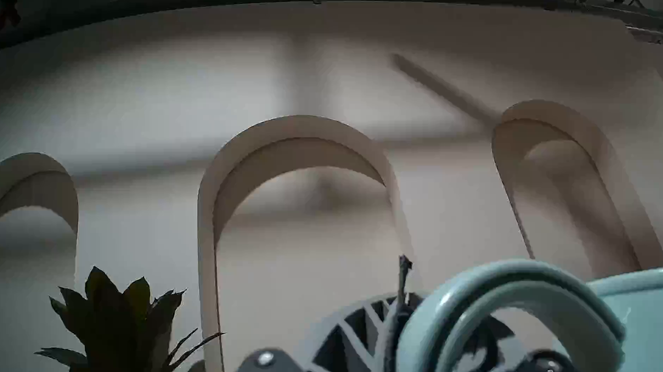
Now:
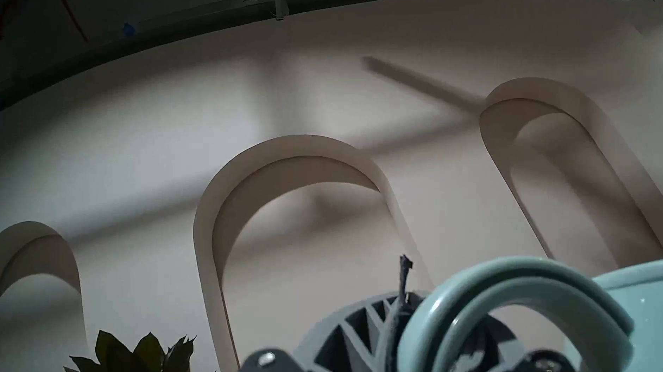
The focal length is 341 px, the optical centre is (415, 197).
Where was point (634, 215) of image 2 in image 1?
[626, 251]
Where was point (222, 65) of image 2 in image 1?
[254, 37]
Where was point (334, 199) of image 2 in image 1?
[339, 185]
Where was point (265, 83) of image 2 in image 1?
[293, 62]
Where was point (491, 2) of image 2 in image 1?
[523, 23]
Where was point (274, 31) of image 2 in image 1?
[310, 13]
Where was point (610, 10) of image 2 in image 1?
[636, 50]
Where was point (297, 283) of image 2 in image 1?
[290, 259]
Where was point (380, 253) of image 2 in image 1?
[375, 245]
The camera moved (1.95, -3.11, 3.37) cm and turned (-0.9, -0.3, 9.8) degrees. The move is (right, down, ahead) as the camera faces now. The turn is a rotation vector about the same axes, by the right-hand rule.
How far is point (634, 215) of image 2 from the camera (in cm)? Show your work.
Same point in image 1: (626, 251)
Lens distortion: too large to triangulate
Estimated depth ~ 177.9 cm
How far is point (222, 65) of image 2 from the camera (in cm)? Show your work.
Same point in image 1: (254, 37)
Lens distortion: too large to triangulate
Estimated depth ~ 159.9 cm
